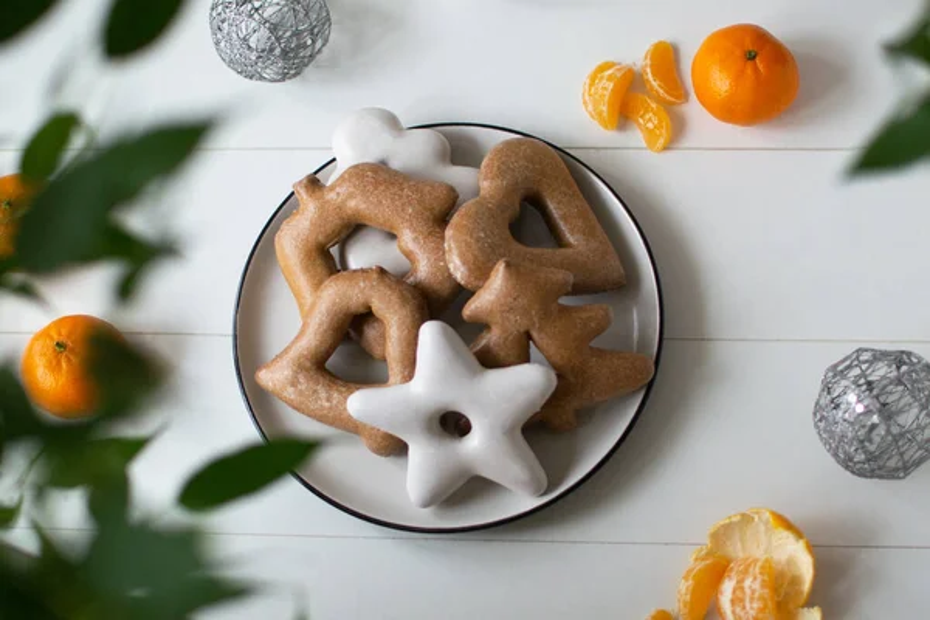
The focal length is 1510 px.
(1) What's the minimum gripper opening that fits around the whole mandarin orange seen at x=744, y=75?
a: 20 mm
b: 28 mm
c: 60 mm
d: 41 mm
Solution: c
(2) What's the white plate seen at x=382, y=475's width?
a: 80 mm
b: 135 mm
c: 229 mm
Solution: c
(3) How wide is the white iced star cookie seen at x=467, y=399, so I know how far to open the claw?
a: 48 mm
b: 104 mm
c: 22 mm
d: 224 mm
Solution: b
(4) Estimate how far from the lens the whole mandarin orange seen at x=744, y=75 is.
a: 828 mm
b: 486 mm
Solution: a
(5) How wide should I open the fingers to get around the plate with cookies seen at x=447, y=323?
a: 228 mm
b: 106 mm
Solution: a
